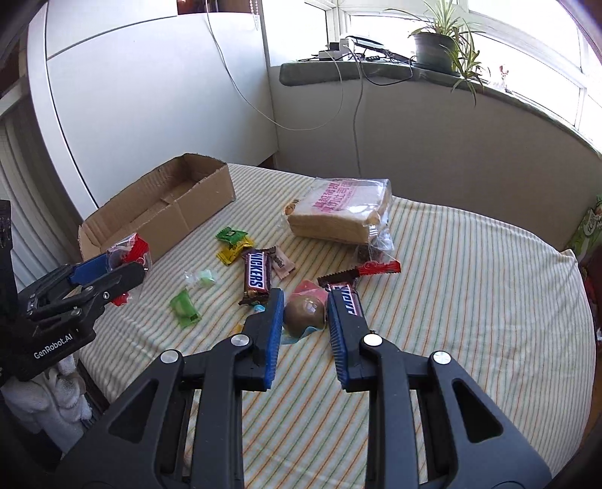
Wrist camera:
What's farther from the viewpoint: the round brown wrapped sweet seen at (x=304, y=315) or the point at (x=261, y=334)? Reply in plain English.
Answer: That would be the round brown wrapped sweet seen at (x=304, y=315).
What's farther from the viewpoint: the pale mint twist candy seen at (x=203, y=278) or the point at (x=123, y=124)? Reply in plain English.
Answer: That would be the point at (x=123, y=124).
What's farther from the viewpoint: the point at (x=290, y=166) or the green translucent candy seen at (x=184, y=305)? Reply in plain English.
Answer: That would be the point at (x=290, y=166).
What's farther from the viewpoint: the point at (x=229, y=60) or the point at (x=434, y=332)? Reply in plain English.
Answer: That would be the point at (x=229, y=60).
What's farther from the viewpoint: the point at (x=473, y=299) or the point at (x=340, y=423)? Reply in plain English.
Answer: That would be the point at (x=473, y=299).
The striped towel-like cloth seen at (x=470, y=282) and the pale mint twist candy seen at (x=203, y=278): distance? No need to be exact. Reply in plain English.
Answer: It's about 298 mm.
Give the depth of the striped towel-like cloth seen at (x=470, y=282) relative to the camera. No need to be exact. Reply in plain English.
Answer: Somewhere near 208 mm.
